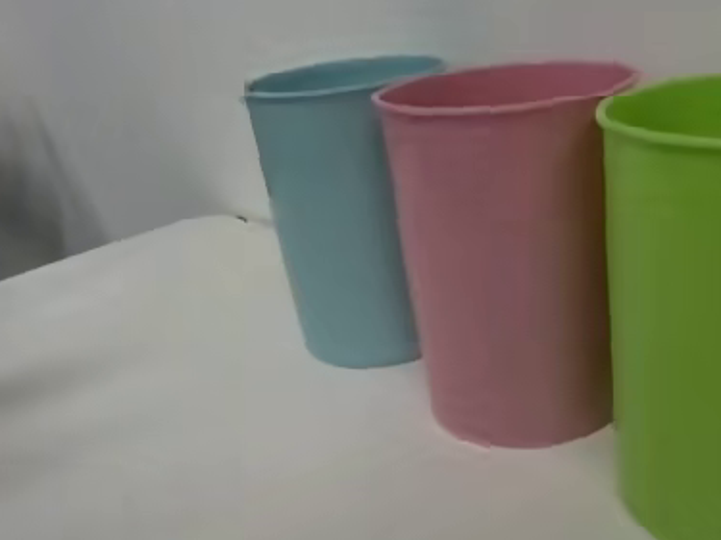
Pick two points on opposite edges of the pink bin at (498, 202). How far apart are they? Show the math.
Actual size ≈ 26.3 cm
Opposite edges: (506, 66), (506, 444)
Apparent size = 444 − 66 = 378 px
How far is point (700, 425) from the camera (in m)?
0.358
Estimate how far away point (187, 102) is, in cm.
99.4
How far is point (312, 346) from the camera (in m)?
0.641
